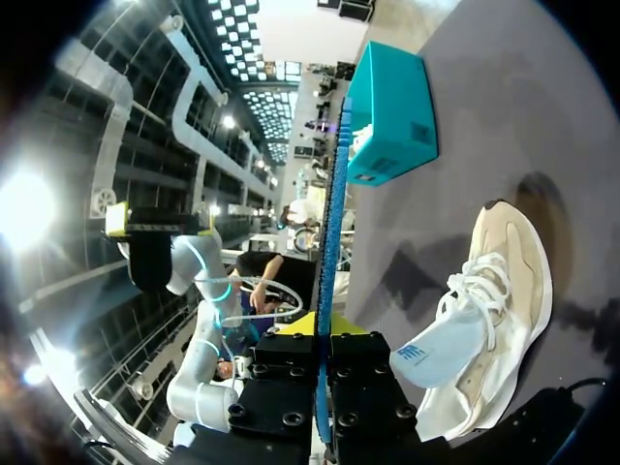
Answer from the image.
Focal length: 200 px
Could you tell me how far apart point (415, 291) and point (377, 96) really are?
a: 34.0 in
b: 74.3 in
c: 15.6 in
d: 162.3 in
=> c: 15.6 in
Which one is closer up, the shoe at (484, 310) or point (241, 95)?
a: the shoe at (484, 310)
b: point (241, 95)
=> a: the shoe at (484, 310)
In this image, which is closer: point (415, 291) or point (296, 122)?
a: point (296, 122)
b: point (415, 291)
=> b: point (415, 291)
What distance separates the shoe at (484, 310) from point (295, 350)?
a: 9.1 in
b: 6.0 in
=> b: 6.0 in
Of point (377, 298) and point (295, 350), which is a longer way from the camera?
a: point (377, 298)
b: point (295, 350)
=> a: point (377, 298)
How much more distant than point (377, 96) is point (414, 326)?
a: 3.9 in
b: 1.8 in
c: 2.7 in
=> c: 2.7 in
